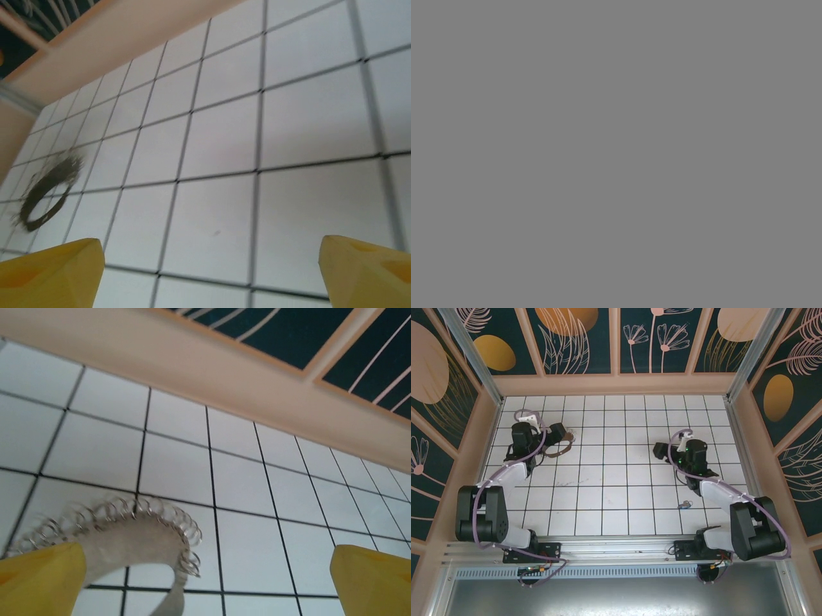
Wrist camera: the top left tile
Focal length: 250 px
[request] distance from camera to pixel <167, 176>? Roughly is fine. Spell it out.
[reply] twelve inches
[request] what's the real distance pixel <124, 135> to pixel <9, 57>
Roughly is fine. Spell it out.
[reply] eighteen inches
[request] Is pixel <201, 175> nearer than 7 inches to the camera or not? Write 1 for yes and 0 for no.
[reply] 0
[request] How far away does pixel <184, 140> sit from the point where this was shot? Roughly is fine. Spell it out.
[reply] thirteen inches
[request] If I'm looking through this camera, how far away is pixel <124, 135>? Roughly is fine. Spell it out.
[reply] sixteen inches
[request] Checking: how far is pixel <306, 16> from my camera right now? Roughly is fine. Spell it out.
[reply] twelve inches
